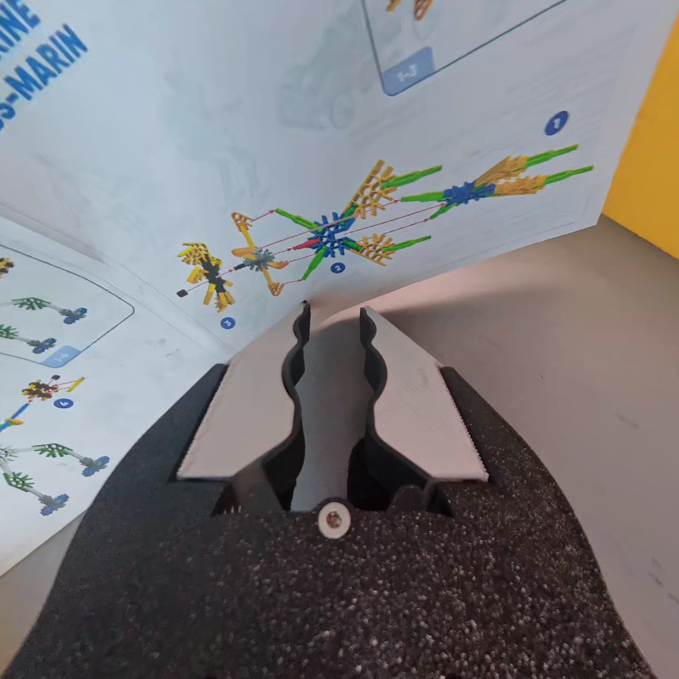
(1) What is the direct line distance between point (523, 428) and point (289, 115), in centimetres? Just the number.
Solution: 16
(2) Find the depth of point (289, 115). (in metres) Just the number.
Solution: 0.10
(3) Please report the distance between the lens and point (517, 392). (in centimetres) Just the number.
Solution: 14
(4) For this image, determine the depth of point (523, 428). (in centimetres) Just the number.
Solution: 14
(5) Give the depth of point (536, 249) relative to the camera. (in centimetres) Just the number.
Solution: 16
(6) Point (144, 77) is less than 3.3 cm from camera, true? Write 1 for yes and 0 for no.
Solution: 0
